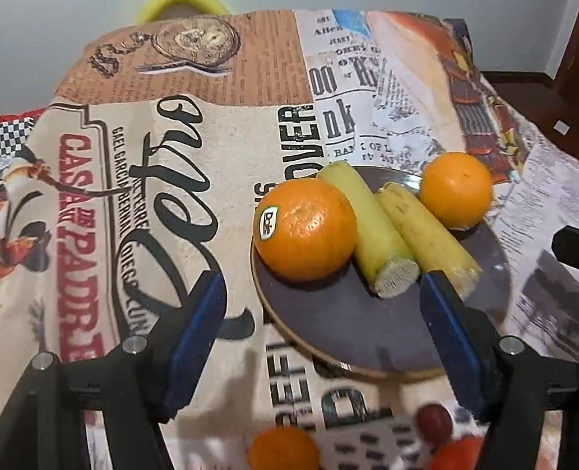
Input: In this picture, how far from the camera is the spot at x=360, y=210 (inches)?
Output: I'd estimate 9.5 in.
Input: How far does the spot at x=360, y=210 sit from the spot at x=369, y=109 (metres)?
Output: Straight line: 0.174 m.
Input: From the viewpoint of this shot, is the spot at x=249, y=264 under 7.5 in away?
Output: Nope.
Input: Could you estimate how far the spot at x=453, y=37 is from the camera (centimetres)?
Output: Roughly 46.6 cm.
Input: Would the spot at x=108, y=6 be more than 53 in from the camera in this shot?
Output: Nope.
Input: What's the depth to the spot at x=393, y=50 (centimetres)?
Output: The camera is 41.7 cm from the spot at x=393, y=50.
